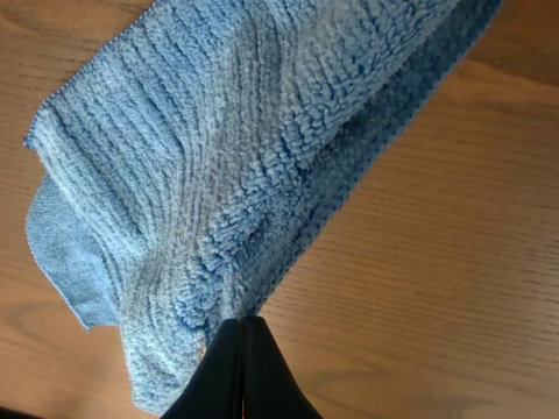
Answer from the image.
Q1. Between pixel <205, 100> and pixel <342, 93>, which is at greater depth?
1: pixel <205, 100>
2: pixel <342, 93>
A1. 1

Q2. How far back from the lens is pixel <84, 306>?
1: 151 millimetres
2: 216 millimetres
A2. 2

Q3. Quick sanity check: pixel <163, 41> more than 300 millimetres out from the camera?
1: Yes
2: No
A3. 2

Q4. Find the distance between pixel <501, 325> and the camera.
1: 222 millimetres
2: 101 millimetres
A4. 1

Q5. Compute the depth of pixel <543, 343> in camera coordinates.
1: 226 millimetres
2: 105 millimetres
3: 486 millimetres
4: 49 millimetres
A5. 1

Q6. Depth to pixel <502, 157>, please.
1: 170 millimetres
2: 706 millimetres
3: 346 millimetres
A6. 1

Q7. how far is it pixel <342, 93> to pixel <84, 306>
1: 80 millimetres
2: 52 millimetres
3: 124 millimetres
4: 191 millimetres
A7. 4

